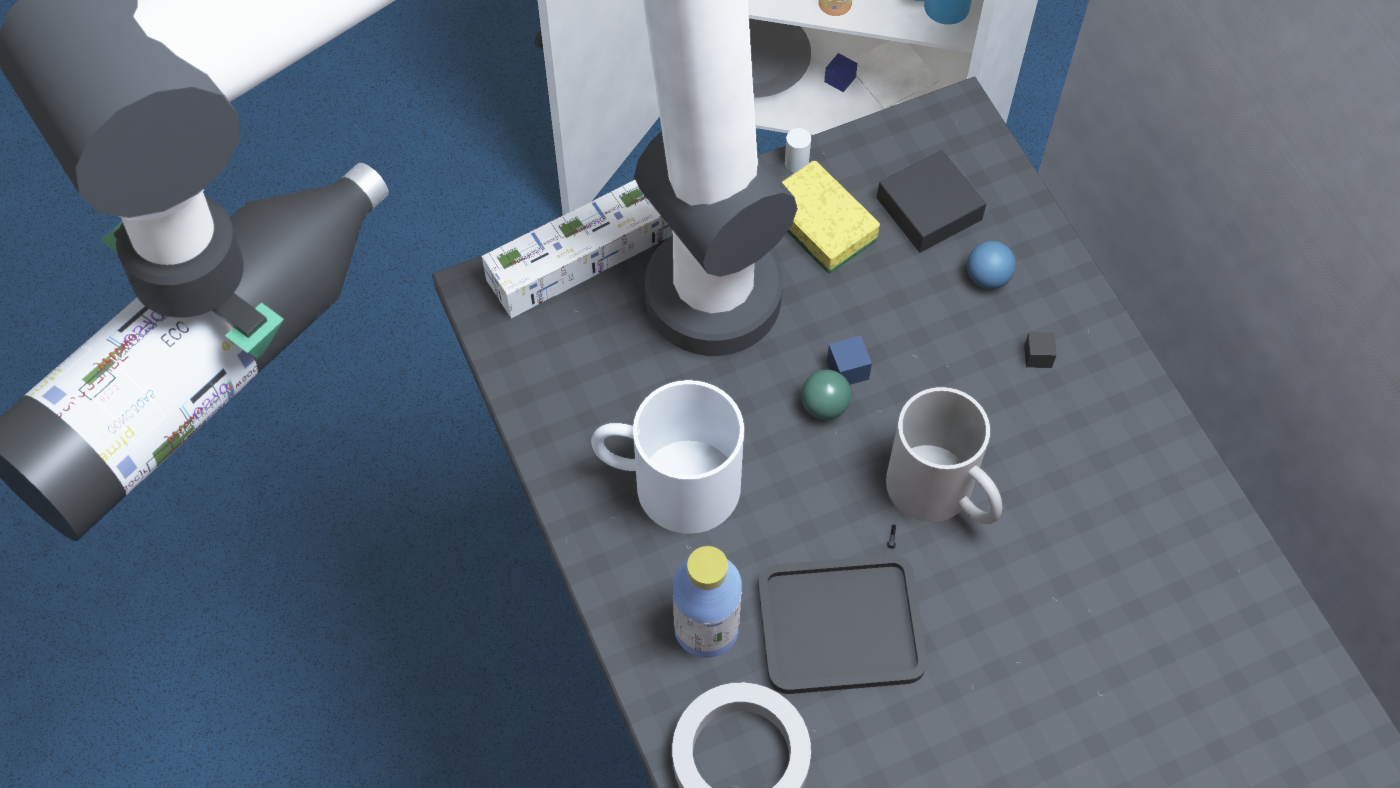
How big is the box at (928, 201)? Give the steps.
Physical span ≈ 7.6 cm
Edges: (894, 220), (967, 181)
Apparent span = √((967 − 894)² + (220 − 181)²) = 83 px
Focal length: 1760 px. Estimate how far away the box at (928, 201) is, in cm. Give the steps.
Depth = focal length × physical span ÷ apparent span = 1760 × 7.6 ÷ 83 = 161.2 cm
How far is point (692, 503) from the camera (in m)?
1.410
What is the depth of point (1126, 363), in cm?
154.0
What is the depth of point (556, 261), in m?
1.539
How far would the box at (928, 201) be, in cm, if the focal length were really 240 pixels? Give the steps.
Depth = focal length × physical span ÷ apparent span = 240 × 7.6 ÷ 83 = 22.0 cm
